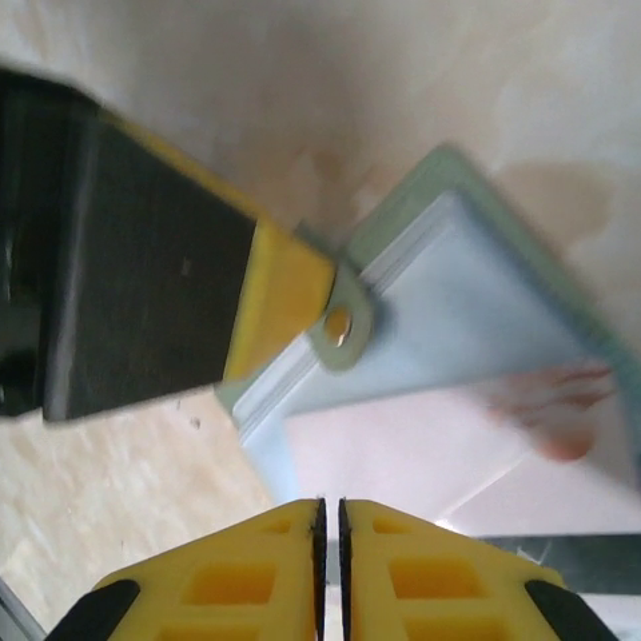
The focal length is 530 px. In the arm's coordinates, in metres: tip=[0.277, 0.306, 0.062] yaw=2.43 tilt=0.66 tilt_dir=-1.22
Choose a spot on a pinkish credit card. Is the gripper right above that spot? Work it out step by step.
Pinkish credit card: at (436, 456)
Going straight down, the gripper lands at: (444, 439)
Error right in the picture ≈ -0.002 m
Error up in the picture ≈ -0.005 m
Picture right, in the arm's axes = (cos(yaw), sin(yaw)) = (cos(2.43), sin(2.43)) = (-0.757, 0.653)
Picture up, in the arm's axes = (-sin(yaw), cos(yaw)) = (-0.653, -0.757)
Move = error right * picture right + error up * picture up = -0.002 * (-0.757, 0.653) + (-0.005) * (-0.653, -0.757) = (0.005, 0.002) m
New position = tip + move = (0.277, 0.306) + (0.005, 0.002) = (0.282, 0.308) m
Distance to move = sqrt(0.005^2 + 0.002^2) = 0.005 m
Lined up (within 0.02 m)? 0.005 < 0.02, so yes
